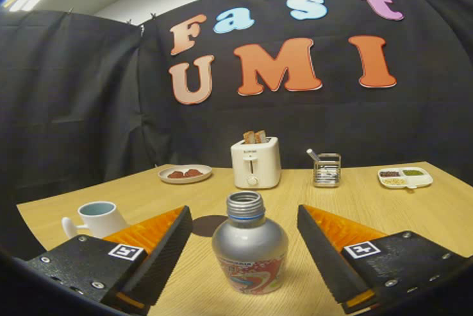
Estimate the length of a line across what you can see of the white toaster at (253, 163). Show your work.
True size ≈ 13.4 cm
Edges: (233, 166), (279, 161)
Size in the image = sqrt((279 - 233)^2 + (166 - 161)^2) = 46 px
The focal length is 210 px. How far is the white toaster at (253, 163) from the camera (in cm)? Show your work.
Depth = focal length * true size / size in the image = 210 * 13.4 / 46 = 61.2 cm
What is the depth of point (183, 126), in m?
1.088
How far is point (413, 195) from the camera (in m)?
0.352
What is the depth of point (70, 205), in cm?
42.0
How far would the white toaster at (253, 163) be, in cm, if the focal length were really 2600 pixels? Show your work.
Depth = focal length * true size / size in the image = 2600 * 13.4 / 46 = 757.4 cm
